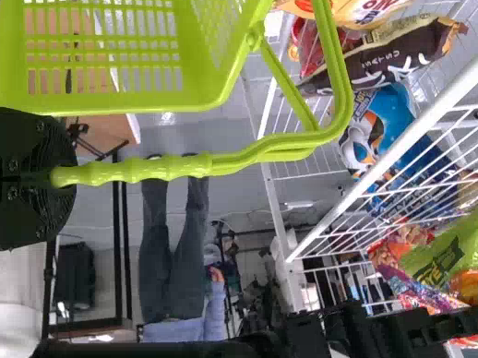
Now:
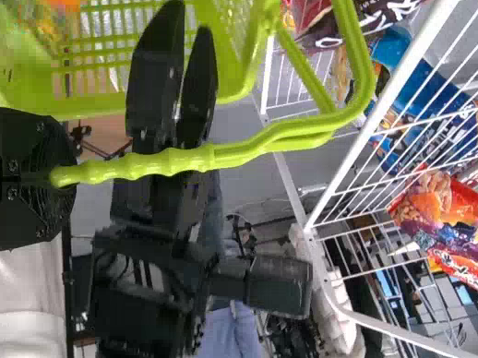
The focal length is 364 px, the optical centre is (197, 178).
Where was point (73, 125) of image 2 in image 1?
[70, 122]
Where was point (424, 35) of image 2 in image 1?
[413, 131]
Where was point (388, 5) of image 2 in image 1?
[389, 67]
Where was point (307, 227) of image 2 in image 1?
[290, 258]
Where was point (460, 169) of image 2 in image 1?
[438, 222]
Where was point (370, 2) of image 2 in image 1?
[372, 62]
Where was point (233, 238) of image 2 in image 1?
[216, 243]
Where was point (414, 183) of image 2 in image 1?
[394, 232]
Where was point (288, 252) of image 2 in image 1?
[268, 266]
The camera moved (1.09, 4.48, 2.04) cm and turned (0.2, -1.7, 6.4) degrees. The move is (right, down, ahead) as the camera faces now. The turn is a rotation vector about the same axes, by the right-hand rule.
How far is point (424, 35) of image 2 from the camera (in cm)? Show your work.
Same point in image 1: (413, 131)
Lens distortion: small
With the camera's turn undone = (413, 131) rotated by (-0.2, 1.7, -6.4) degrees = (421, 107)
Parallax in y = 107 - 35 = 72 px
Pixels from centre = 107 - 178 = -71 px
Depth = (focal length * move down - pixels from centre * move ahead) / parallax = (364 * 4.48 - (-71) * 2.04) / 72 = (1630.72 - (-144.84)) / 72 = 1775.56 / 72 = 24.7 cm
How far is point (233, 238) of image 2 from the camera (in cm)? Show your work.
Same point in image 1: (216, 243)
Lens distortion: small
With the camera's turn undone = (216, 243) rotated by (-0.2, 1.7, -6.4) degrees = (234, 241)
Parallax in y = 241 - 238 = 3 px, too small to triangulate
Depth by eye ~ 324.9 cm
